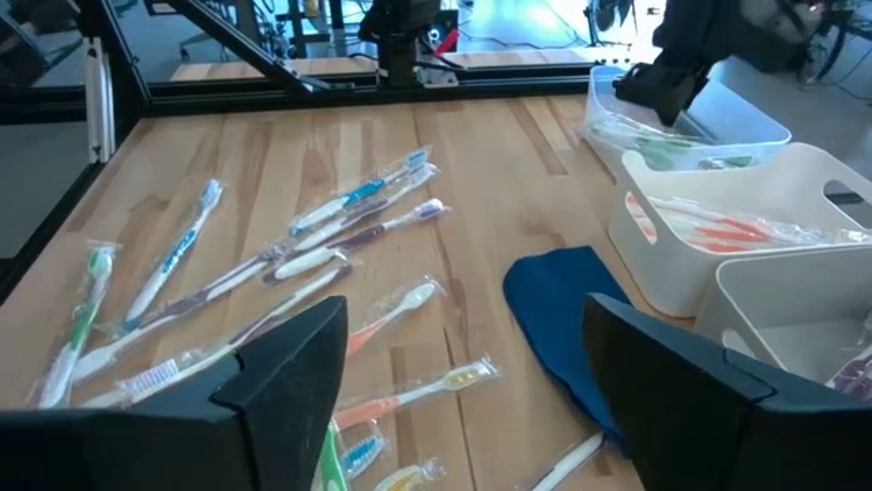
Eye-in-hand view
to get centred horizontally in the frame, the blue-and-white toothbrush @ (210, 197) needs to go right.
Horizontal side of the blue-accented toothbrush @ (344, 202) where the fingertips appear: right
